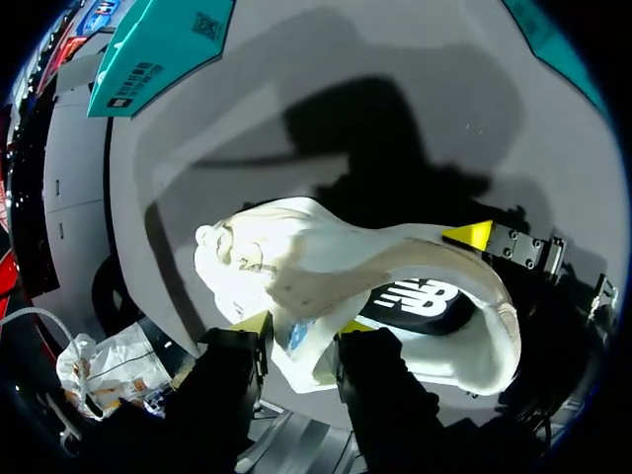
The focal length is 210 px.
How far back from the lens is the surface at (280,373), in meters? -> I'd say 0.282 meters.
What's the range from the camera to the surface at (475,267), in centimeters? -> Close to 8.3 centimeters.
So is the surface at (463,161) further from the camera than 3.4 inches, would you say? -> Yes.
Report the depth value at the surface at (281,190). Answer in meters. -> It's 0.202 meters away.
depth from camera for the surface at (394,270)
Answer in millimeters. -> The camera is 96 millimeters from the surface at (394,270).
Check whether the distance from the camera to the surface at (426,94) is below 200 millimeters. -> Yes.
